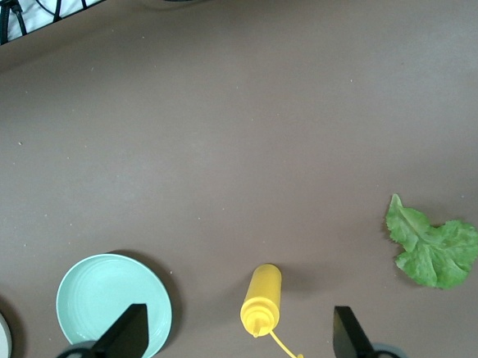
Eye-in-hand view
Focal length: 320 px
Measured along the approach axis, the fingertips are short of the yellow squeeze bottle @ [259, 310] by 19.9 cm.
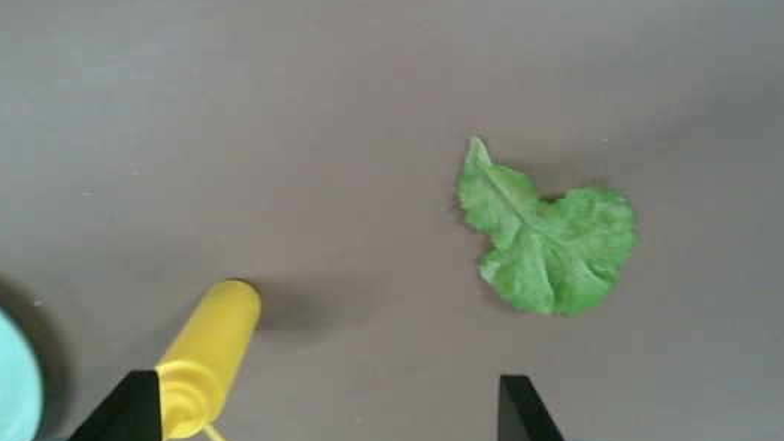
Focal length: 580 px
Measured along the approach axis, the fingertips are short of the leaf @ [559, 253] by 29.3 cm.
